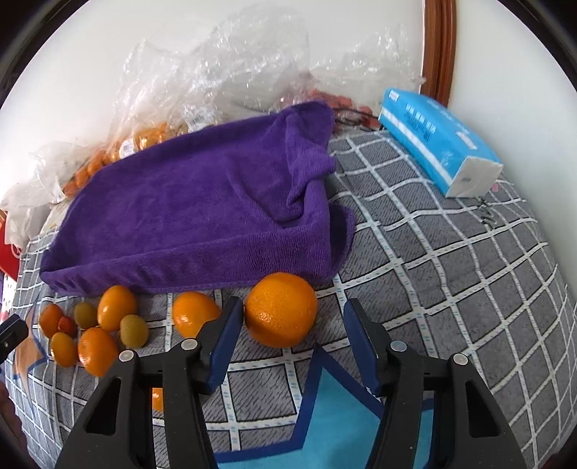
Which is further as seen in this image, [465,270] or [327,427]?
[465,270]

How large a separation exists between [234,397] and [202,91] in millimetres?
360

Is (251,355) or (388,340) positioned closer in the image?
(388,340)

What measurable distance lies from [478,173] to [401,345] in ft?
0.635

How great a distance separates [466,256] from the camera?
0.136 meters

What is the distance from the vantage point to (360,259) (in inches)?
5.87

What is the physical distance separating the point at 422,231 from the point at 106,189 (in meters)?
0.397

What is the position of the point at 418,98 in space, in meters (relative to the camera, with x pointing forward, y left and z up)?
(0.194, -0.153, 0.180)

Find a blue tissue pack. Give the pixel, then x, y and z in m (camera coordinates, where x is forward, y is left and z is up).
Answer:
(436, 139), at (0.164, -0.140, 0.103)

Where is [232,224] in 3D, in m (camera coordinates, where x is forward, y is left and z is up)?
(0.181, 0.050, 0.018)

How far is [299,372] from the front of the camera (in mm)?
114

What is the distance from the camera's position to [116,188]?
9.59 inches

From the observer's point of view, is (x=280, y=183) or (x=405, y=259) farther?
(x=280, y=183)

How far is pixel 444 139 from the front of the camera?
155 millimetres

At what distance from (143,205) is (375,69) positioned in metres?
0.402

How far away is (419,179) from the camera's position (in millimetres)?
184

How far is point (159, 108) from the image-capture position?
28.1 centimetres

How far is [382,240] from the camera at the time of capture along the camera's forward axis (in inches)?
5.91
